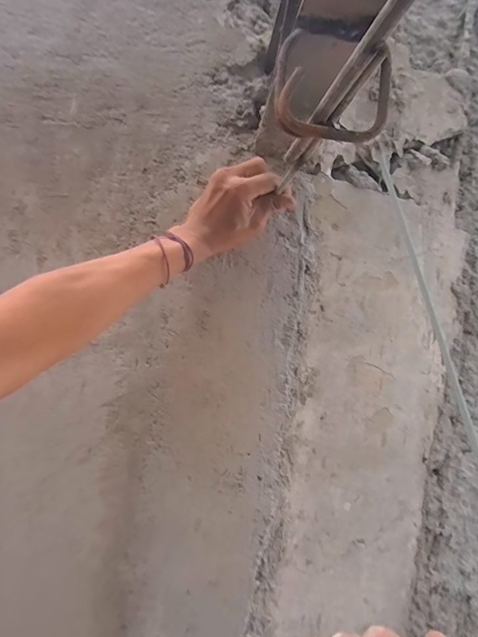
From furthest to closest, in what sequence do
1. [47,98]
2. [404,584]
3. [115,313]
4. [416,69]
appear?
[404,584] → [416,69] → [47,98] → [115,313]

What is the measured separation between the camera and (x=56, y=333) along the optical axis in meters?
0.327

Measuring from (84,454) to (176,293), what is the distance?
0.224m

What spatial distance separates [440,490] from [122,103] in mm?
743

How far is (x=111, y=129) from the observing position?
475 millimetres

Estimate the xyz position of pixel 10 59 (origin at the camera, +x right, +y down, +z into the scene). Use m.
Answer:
(-0.267, -0.302, 0.463)

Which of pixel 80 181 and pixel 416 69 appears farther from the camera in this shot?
pixel 416 69

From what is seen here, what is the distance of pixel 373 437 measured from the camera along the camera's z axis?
1.894 feet

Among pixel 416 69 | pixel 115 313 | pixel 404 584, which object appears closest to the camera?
pixel 115 313

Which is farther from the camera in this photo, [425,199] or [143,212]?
[425,199]

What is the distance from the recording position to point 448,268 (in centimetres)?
62.1

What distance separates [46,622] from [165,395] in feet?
1.013

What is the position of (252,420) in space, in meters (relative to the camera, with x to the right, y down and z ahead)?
(0.017, 0.128, 0.500)

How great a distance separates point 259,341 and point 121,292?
0.630 ft

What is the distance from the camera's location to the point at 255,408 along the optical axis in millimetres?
500

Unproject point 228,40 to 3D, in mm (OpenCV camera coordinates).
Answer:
(-13, -338, 484)

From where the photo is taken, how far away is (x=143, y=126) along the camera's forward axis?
47.8cm

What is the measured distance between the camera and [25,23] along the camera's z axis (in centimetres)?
46.9

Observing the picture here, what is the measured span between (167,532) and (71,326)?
0.310 meters

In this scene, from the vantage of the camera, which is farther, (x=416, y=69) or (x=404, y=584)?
(x=404, y=584)

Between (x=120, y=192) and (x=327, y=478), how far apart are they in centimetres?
45.9

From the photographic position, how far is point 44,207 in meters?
0.471

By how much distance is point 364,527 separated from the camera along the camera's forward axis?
0.591 metres
